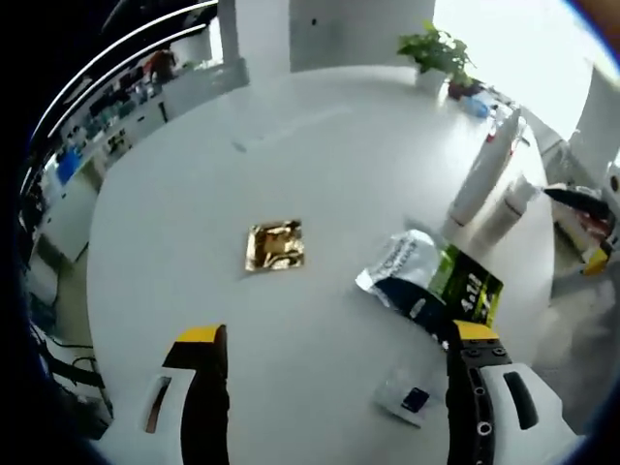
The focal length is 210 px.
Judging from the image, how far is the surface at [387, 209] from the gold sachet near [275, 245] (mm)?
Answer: The distance is about 142 millimetres.
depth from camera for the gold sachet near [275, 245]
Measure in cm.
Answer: I'd say 22.1 centimetres.
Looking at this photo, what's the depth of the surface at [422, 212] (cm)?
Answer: The depth is 25.0 centimetres.
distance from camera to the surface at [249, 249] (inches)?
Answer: Estimated at 8.6 inches.
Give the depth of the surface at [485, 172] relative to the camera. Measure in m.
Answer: Estimated at 0.140 metres.
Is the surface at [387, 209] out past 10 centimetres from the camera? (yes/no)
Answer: Yes.
